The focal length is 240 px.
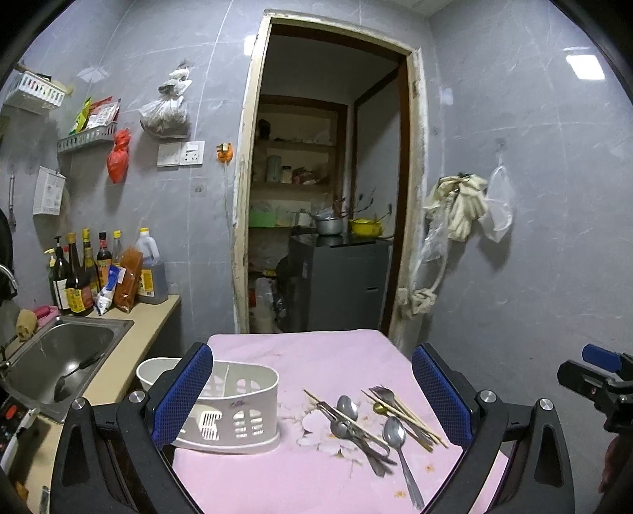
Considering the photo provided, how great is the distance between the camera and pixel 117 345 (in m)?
0.435

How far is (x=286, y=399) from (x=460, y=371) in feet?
2.631

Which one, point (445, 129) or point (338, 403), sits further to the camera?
point (445, 129)

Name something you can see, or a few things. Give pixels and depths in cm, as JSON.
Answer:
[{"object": "pink-covered bench", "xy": [317, 482], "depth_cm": 23.0}, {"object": "doorway", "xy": [325, 198], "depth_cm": 216.6}]

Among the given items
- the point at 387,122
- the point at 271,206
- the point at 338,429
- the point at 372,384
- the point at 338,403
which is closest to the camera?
the point at 338,429

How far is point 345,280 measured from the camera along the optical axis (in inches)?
53.35

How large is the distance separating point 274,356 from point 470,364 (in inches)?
30.45

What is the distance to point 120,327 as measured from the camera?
0.507m

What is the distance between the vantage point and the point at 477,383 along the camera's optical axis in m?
0.716

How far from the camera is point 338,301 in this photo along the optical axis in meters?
1.374

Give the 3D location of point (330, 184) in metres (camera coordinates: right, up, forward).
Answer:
(0.164, 0.822, 2.092)

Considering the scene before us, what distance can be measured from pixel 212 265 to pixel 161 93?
2.144 ft

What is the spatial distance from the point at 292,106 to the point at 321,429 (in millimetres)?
2287

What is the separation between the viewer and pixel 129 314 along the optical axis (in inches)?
23.17

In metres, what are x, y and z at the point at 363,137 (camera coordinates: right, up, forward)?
(0.404, 1.103, 1.694)

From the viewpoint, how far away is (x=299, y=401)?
15.25 inches

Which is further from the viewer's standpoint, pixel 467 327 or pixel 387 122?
pixel 387 122

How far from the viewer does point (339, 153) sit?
6.423 ft
